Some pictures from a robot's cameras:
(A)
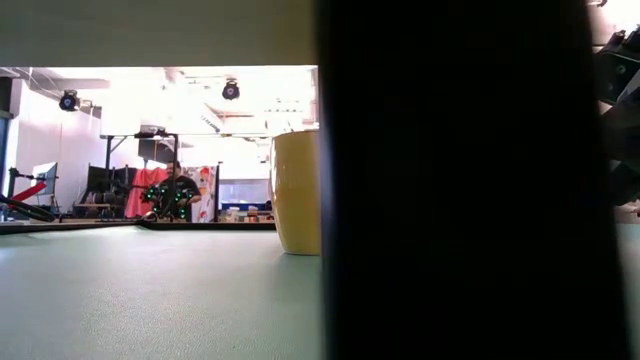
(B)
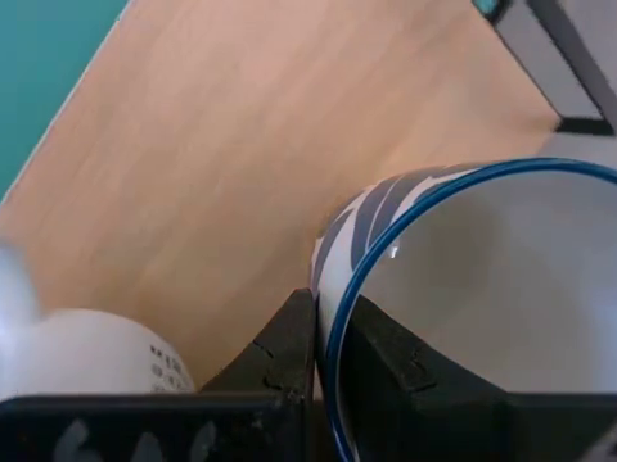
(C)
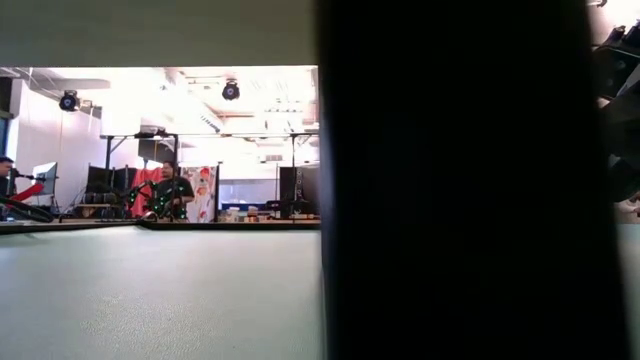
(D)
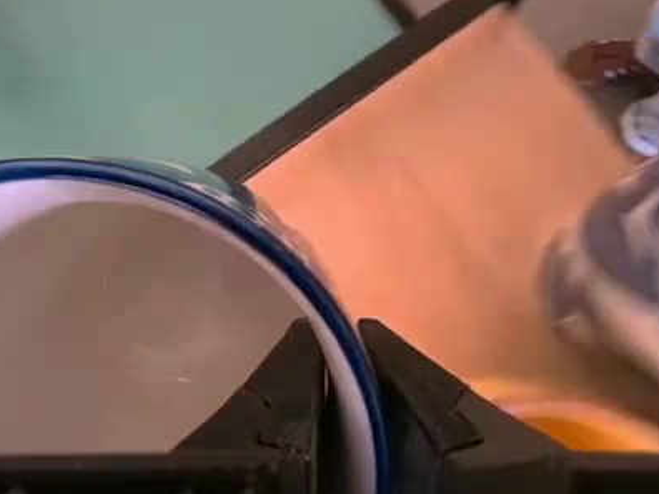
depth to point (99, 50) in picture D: 40.7 centimetres
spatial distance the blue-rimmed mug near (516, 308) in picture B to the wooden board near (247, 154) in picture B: 11.1 centimetres
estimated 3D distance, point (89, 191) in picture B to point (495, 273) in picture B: 14.2 centimetres
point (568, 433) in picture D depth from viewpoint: 21.3 centimetres
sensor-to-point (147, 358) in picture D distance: 12.5 centimetres
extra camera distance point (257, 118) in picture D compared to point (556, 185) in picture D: 16.3 centimetres
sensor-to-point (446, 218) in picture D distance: 23.6 centimetres
